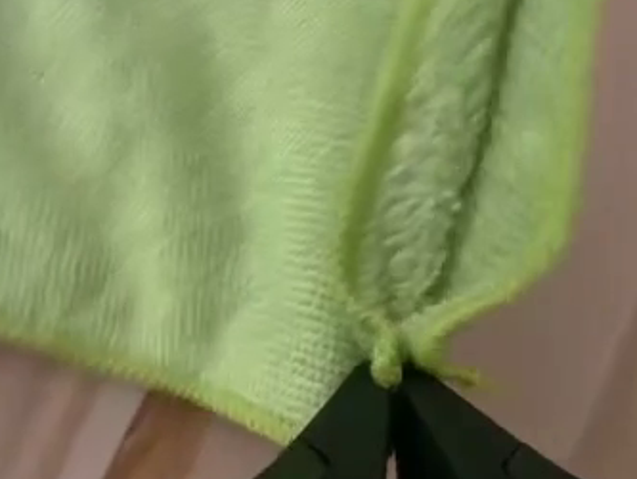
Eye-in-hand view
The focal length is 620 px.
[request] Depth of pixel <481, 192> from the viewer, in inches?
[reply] The depth is 4.4in.
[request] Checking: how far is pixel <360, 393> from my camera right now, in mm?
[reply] The depth is 89mm.
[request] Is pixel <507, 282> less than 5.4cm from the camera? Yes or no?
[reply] No.
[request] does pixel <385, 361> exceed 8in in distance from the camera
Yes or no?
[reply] No.
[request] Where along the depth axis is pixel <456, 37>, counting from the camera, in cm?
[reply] I'd estimate 11.1cm.
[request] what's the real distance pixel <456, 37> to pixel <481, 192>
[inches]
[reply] Around 1.1in.
